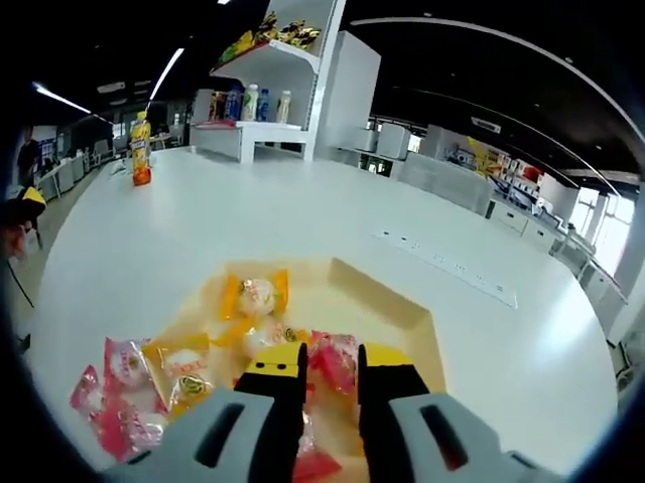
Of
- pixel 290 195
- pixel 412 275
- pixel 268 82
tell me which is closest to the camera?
pixel 412 275

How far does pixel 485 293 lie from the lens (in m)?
0.256

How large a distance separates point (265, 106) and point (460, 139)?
604.3 centimetres

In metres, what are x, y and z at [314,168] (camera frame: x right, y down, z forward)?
(-0.068, -0.295, 0.812)

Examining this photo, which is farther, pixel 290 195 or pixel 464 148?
pixel 464 148

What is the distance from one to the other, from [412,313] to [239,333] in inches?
5.45

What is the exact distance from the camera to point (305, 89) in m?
0.801

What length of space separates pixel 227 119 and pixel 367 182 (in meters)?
0.784

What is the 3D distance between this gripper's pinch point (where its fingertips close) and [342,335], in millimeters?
10

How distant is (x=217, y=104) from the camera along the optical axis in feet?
3.044

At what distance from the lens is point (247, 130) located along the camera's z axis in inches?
26.36

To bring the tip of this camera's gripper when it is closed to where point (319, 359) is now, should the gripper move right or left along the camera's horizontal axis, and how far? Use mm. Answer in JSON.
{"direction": "left", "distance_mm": 19}

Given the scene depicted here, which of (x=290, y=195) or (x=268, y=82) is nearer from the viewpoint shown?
(x=290, y=195)

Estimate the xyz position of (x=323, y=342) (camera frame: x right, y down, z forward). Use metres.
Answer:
(-0.006, 0.063, 0.124)

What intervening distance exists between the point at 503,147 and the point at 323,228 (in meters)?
6.777

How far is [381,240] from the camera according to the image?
345 mm

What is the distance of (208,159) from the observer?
770 millimetres

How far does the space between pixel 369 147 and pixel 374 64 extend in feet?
5.699

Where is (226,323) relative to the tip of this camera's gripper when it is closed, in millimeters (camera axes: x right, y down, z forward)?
(-91, 6, 10)

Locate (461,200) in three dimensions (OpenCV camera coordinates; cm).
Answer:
(56.6, -18.3, 79.7)

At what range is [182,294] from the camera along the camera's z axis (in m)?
0.169

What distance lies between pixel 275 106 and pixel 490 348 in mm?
1175

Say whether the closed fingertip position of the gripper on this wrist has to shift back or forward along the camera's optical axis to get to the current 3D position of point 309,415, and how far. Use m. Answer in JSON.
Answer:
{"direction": "back", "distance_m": 0.038}

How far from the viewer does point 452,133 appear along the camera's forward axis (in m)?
4.775

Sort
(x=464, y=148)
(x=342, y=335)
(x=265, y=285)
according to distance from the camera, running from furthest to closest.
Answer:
(x=464, y=148) → (x=265, y=285) → (x=342, y=335)

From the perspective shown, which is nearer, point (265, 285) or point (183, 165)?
point (265, 285)

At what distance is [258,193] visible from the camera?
0.450 meters
